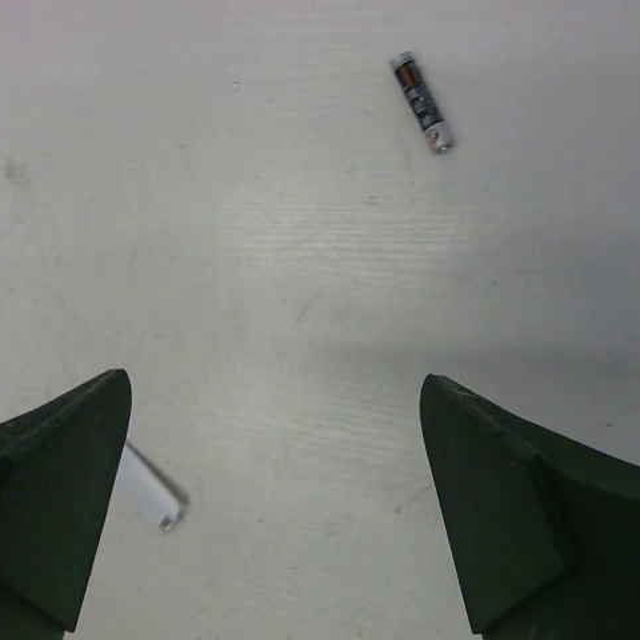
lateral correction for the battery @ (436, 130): 67 mm to the right
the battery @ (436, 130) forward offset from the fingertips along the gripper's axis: 119 mm
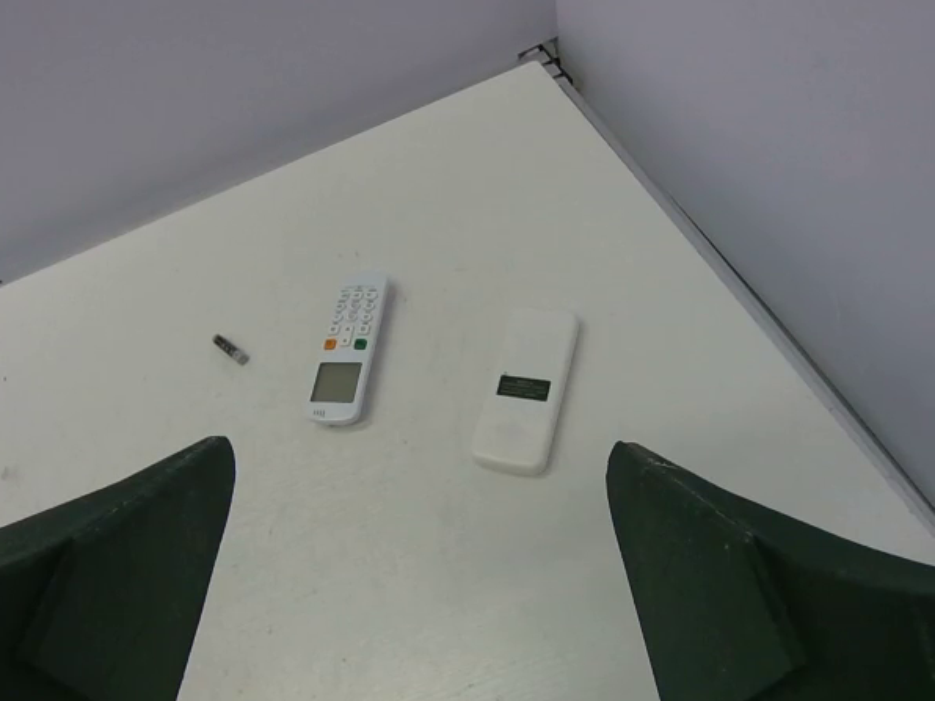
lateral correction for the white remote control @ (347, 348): 62 mm to the left
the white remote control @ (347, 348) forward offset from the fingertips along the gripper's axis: 251 mm
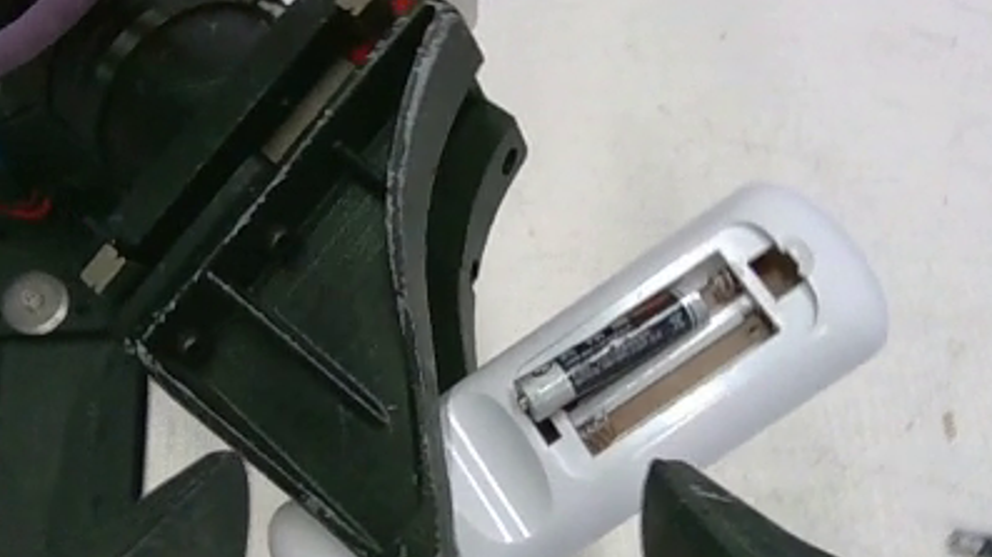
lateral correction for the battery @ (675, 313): 47 mm to the right
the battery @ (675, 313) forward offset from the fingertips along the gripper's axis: 56 mm
